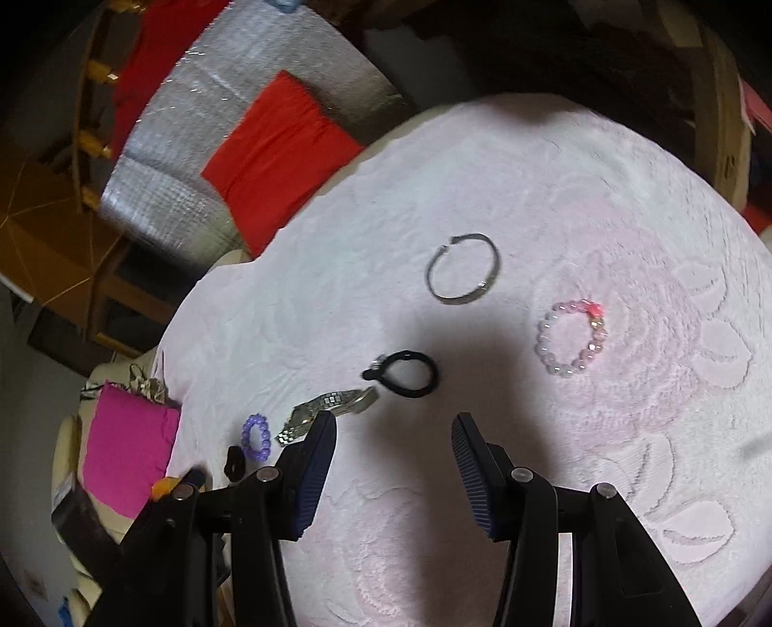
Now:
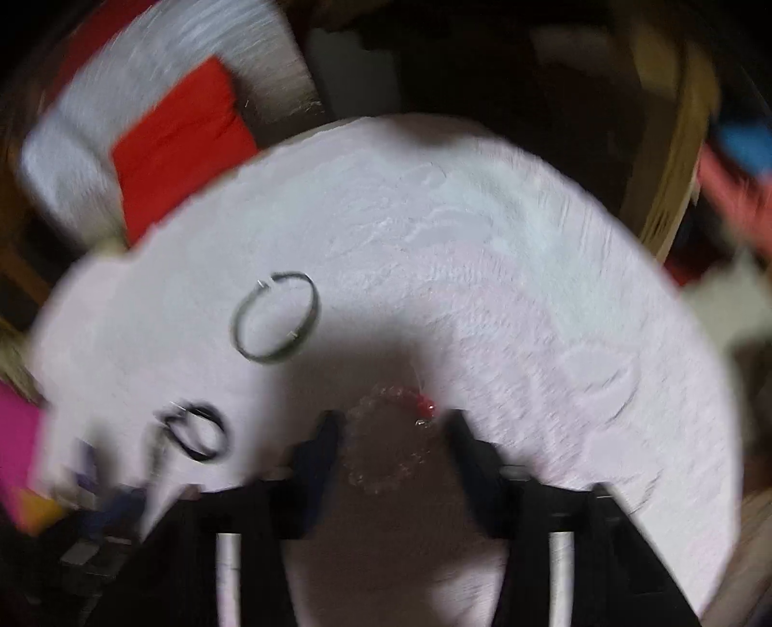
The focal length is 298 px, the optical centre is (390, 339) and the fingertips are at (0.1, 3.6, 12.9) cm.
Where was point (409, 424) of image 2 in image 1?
[588, 322]
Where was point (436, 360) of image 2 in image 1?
[596, 278]
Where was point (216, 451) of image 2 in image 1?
[429, 385]
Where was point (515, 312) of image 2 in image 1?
[639, 244]
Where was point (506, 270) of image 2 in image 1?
[626, 216]
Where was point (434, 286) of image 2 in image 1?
[581, 231]
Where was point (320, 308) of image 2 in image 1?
[501, 256]
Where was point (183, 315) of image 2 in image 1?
[358, 284]
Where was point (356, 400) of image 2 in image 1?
[545, 314]
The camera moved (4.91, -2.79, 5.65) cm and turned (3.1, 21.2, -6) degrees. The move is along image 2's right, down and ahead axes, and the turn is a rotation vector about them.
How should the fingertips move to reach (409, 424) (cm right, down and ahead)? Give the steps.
Same point in image 1: (588, 322)
Lens distortion: significant, but it mostly cancels in the depth
Corrected for the turn = (588, 322) rotated by (-3.1, -21.2, 6) degrees = (455, 352)
Parallax in y = 352 − 424 = -72 px
Pixels from centre = 352 − 339 = 13 px
Depth = (focal length × move down − pixels from centre × move ahead) / parallax = (298 × (-2.79) − 13 × 5.65) / (-72) = (-831.42 − 73.45) / (-72) = -904.87 / (-72) = 12.6 cm
Right of the camera = (x − centre x) × depth / focal length = (409 − 390) × 12.6 / 298 = 0.8 cm
Down from the camera = (y − centre y) × depth / focal length = (424 − 339) × 12.6 / 298 = 3.6 cm
Offset = (right, down, depth) − fingertips = (0.8, 3.6, 12.6) − (0.1, 3.6, 12.9) = (0.7, 0.0, -0.3) cm
Between the fingers? yes
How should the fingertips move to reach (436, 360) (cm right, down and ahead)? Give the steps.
Same point in image 1: (596, 278)
Lens distortion: too large to triangulate
Depth ≈ 13.9 cm
Right of the camera = (x − centre x) × depth / focal length = (436 − 390) × 13.9 / 298 = 2.1 cm
Down from the camera = (y − centre y) × depth / focal length = (360 − 339) × 13.9 / 298 = 1.0 cm
Offset = (right, down, depth) − fingertips = (2.1, 1.0, 13.9) − (0.1, 3.6, 12.9) = (2.0, -2.6, 1.0) cm
Between the fingers? no
